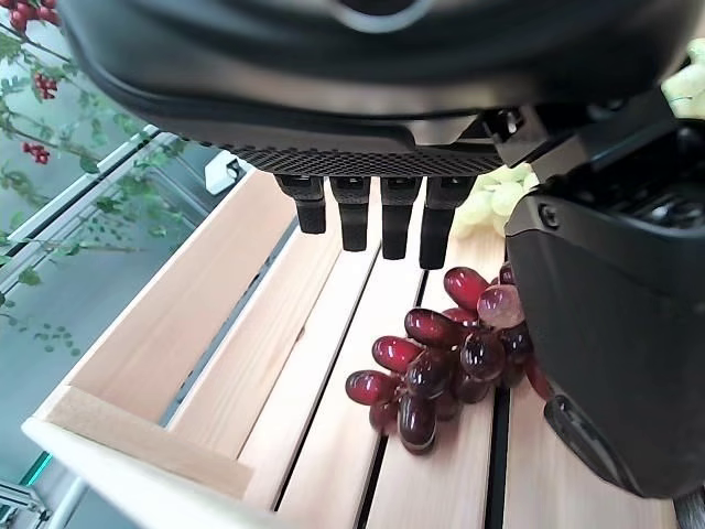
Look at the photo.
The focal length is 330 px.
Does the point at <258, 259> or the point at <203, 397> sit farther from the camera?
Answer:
point at <258, 259>
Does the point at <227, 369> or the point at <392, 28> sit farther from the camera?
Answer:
point at <227, 369>
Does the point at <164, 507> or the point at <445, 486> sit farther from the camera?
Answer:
point at <445, 486>
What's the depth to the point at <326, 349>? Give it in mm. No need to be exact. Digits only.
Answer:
276
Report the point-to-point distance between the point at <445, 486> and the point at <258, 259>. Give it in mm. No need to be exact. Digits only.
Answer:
230
